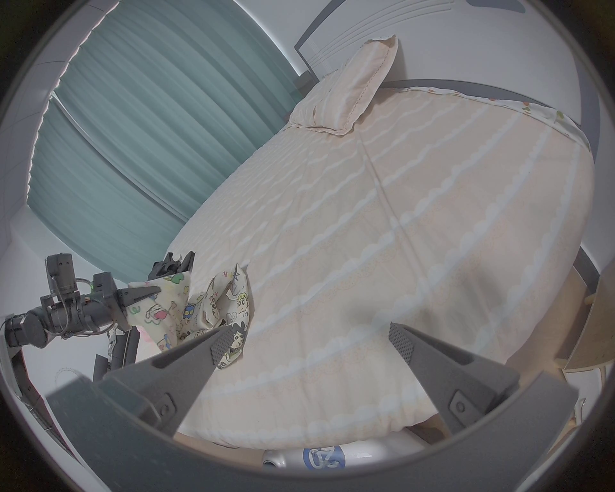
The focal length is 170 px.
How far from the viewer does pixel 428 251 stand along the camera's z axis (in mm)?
157

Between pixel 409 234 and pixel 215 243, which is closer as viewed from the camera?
pixel 409 234

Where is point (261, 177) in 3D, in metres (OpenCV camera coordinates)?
(-0.180, -0.268, 0.611)

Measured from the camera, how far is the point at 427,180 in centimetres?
20.0

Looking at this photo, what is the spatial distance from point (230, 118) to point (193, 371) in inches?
65.48

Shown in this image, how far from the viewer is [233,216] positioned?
0.559 metres

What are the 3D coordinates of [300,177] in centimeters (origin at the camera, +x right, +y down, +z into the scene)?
(-1.6, -17.5, 40.8)

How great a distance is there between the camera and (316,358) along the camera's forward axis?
166mm

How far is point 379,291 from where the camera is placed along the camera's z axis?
0.169 meters

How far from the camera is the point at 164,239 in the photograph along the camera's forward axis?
4.997ft

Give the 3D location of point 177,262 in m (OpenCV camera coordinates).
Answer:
(-0.633, 0.078, 0.679)

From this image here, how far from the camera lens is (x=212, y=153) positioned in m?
1.233

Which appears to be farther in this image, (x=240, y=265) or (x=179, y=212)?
(x=179, y=212)

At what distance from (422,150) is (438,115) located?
159mm

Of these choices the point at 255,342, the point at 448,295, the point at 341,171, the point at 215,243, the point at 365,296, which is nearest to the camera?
the point at 448,295

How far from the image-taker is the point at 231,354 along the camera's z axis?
0.220 metres

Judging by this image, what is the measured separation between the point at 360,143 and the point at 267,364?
1.522 feet

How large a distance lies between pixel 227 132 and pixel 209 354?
164.4 centimetres

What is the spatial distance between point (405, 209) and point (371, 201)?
0.055 metres

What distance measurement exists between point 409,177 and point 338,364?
0.886 feet

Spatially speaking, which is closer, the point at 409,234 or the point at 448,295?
the point at 448,295

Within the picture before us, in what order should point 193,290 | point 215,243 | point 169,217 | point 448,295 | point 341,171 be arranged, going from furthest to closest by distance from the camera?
1. point 169,217
2. point 215,243
3. point 193,290
4. point 341,171
5. point 448,295

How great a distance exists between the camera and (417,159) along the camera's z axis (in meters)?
0.230
